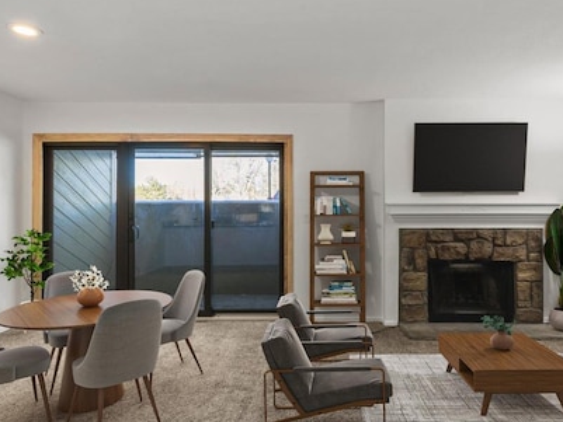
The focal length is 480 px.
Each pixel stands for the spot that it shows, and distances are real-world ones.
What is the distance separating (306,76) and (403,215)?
2.07m

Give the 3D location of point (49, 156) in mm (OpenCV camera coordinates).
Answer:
(-2940, -702, 6362)

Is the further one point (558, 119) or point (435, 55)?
point (558, 119)

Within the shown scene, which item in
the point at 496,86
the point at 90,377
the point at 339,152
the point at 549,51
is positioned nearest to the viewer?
the point at 90,377

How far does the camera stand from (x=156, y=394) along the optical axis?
368 cm

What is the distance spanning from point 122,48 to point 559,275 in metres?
5.26

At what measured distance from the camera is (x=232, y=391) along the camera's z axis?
12.2 ft

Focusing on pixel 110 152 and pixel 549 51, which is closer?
pixel 549 51

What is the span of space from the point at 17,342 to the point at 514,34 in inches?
219

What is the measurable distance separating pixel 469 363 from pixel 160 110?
466 cm

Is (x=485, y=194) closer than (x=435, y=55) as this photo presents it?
No

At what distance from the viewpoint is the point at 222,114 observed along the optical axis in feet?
19.9

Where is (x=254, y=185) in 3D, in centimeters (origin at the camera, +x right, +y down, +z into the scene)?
(-33, -33, 621)

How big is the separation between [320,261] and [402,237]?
3.43 ft

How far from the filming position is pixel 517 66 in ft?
13.9

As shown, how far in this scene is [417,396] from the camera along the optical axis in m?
3.50

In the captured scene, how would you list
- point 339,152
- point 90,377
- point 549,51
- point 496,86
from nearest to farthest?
point 90,377 → point 549,51 → point 496,86 → point 339,152

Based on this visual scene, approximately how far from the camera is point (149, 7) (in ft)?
10.4

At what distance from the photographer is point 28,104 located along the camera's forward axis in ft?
20.4

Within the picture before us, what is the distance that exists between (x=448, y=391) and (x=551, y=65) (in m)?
3.04

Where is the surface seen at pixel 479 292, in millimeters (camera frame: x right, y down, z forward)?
(2482, 1018, 5781)

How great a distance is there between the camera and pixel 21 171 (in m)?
6.20

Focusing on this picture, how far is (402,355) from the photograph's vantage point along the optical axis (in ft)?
14.8
